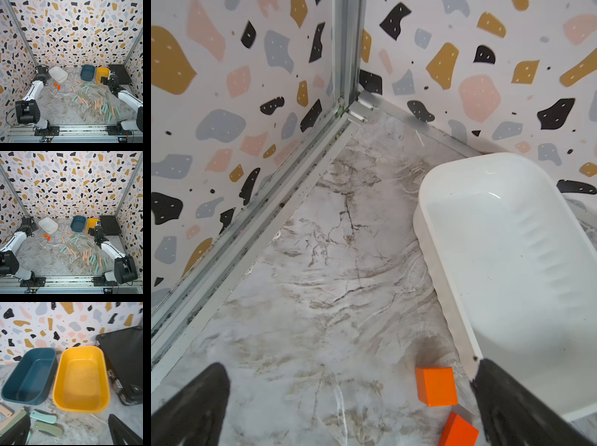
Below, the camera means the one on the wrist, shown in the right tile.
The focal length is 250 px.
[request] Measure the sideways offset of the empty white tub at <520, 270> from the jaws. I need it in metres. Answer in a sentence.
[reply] Seen from the wrist camera, the empty white tub at <520, 270> is offset from the fingertips by 0.210 m to the right.
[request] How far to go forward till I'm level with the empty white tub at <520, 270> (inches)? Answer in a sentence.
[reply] The along-axis distance from the fingertips to the empty white tub at <520, 270> works out to 7.6 in.
